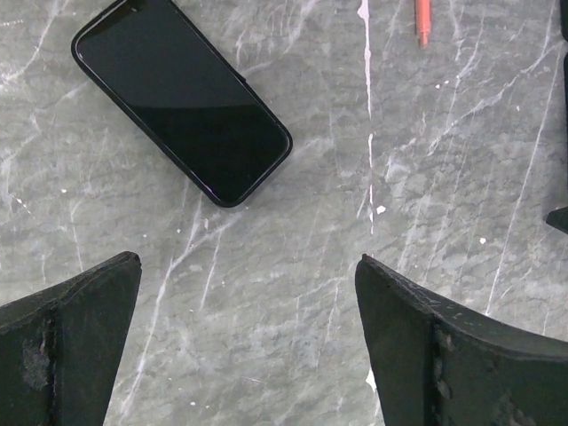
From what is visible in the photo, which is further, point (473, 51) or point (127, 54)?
point (473, 51)

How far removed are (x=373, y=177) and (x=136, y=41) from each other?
0.670ft

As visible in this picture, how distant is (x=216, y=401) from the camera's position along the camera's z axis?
278 mm

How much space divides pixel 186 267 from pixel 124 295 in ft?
0.46

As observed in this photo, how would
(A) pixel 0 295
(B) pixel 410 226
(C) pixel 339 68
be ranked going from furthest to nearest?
(B) pixel 410 226 > (C) pixel 339 68 > (A) pixel 0 295

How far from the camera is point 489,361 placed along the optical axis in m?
0.06

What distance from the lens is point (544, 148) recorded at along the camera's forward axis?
15.18 inches

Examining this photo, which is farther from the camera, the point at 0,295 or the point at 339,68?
the point at 339,68

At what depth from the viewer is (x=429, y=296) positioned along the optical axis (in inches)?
3.98

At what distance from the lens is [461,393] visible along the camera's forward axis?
7.1 cm

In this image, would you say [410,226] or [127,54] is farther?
[410,226]

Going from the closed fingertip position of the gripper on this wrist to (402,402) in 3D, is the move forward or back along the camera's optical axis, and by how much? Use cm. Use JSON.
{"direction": "back", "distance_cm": 4.9}

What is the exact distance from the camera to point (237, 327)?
28.3 cm

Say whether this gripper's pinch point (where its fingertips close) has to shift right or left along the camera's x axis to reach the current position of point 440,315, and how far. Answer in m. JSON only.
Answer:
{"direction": "right", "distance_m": 0.050}

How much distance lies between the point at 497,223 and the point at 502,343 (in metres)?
0.34

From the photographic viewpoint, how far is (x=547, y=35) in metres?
0.39

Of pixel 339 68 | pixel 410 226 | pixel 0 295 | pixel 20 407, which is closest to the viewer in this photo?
pixel 20 407

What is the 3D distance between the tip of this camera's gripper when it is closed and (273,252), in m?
0.14

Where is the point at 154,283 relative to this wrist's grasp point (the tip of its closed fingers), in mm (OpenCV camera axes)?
(-76, 31, 114)

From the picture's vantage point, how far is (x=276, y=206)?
11.51 inches

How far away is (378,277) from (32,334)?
93 mm

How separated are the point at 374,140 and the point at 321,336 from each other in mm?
165

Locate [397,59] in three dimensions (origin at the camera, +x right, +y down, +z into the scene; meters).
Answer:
(0.095, -0.129, 0.327)

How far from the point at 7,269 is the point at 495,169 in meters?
0.40

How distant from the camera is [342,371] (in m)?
0.31

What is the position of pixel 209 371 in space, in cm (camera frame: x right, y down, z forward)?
(-5.4, 11.6, 27.6)

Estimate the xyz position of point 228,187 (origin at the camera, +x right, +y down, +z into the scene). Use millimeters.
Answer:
(-39, -18, 269)
